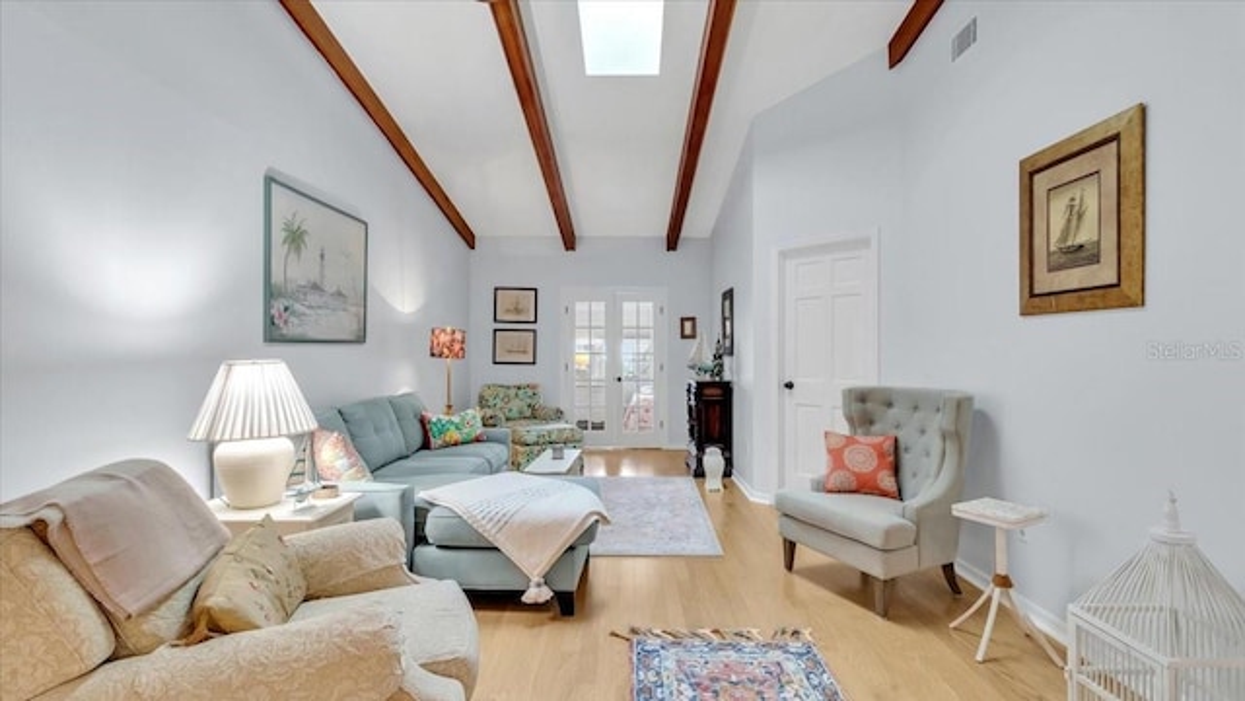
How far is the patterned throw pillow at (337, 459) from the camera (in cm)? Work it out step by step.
Edge pixels: (314, 466), (367, 466)
Real size ≈ 27.2 cm
Size in the image = 367 - 314 = 53 px
Focal length ≈ 550 px
Distance = focal length × real size / size in the image = 550 × 27.2 / 53 = 282.3 cm
